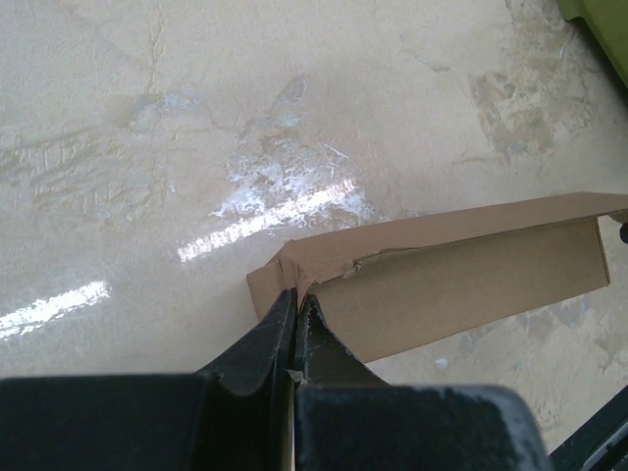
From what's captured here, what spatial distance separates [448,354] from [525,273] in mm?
116

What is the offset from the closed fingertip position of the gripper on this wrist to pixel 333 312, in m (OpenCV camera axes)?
(0.014, 0.007, 0.015)

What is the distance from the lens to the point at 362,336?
0.542ft

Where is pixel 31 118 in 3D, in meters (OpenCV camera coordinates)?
(-0.166, -0.069, 0.217)

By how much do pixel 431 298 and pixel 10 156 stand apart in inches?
9.36

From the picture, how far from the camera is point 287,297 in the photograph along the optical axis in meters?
0.135

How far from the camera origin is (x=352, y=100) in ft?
0.930

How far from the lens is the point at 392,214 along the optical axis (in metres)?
0.281

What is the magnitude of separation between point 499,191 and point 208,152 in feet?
0.758

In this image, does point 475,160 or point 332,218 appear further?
point 475,160

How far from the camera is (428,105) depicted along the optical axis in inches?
11.96

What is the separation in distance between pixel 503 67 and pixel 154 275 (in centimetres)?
33.2

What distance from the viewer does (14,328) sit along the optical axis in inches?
7.91

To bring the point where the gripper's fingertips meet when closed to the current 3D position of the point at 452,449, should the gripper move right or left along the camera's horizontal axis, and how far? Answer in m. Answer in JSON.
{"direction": "right", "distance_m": 0.019}

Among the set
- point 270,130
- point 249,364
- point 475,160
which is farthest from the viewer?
point 475,160

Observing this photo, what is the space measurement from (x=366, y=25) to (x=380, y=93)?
0.057 metres

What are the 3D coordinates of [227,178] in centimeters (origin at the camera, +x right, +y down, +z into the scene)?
(-6.0, -3.9, 24.7)

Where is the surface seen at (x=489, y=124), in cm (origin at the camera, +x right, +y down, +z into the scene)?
(14.2, -9.7, 32.0)

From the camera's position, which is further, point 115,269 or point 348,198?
point 348,198

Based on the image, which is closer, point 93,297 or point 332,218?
point 93,297

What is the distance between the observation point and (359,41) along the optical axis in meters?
0.293

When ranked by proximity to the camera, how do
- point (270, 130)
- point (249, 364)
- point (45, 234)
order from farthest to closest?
point (270, 130)
point (45, 234)
point (249, 364)

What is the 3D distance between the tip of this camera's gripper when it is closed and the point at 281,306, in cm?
2.3

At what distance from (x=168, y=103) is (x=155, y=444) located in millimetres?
250

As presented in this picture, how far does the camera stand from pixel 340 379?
2.89 inches

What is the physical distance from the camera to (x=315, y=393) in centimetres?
3.3

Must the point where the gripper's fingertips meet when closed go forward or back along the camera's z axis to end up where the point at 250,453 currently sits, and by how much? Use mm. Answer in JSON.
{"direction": "back", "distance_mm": 92}
